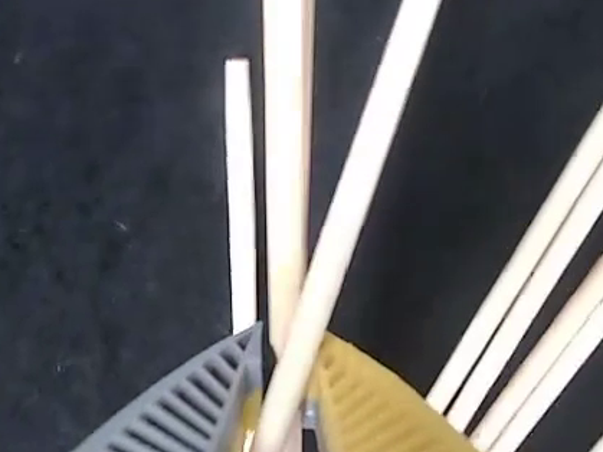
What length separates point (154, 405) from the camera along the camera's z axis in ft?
0.341

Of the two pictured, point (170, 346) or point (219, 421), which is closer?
point (219, 421)

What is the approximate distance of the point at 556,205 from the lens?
0.145m

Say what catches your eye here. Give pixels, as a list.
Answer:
- held chopsticks [284,121]

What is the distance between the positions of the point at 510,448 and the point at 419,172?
8.1 cm

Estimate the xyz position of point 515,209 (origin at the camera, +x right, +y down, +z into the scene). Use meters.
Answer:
(0.048, -0.004, 0.147)

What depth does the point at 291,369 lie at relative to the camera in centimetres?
12.3

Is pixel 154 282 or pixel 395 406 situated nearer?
pixel 395 406

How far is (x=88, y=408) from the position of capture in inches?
6.70

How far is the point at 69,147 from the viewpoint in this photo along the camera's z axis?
0.470 feet

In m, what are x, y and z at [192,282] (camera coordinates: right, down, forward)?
(-0.026, 0.014, 0.155)

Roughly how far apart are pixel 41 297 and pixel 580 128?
0.129 m

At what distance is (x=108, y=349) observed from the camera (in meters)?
0.163

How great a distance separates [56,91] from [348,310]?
0.268 ft

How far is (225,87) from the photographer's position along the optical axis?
0.452 ft

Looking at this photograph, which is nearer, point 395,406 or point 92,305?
point 395,406

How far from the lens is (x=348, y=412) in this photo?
0.108m

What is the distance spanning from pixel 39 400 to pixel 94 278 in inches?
1.58
